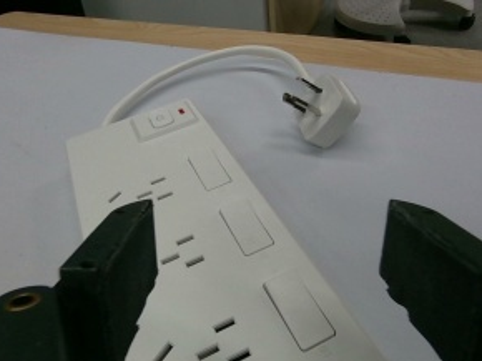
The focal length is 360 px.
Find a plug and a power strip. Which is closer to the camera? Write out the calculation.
Plug: pixel (329, 110), depth: about 20.7 cm
Power strip: pixel (251, 333), depth: about 12.6 cm
Comparison: 12.6 < 20.7
Answer: power strip
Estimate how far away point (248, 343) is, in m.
0.123
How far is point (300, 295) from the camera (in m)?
0.133
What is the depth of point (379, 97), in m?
0.255
